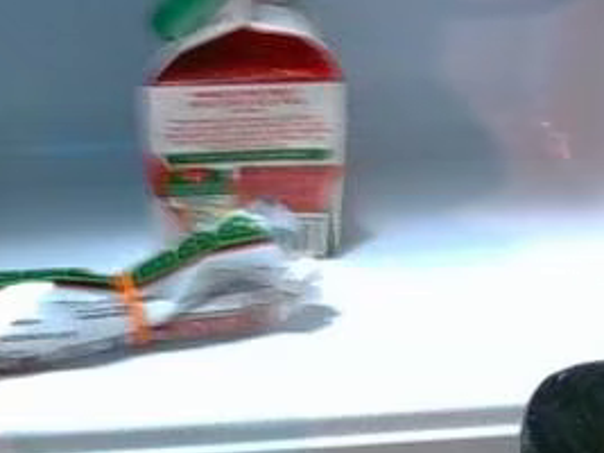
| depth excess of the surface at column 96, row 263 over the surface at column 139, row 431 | 0.070 m |
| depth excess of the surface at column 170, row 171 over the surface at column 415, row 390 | 0.049 m |
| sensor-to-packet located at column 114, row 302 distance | 0.288 m |
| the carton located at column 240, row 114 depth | 0.321 m |
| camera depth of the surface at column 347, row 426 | 0.274 m |
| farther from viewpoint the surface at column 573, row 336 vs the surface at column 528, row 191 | the surface at column 528, row 191 |
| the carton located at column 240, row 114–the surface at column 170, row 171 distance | 0.031 m |
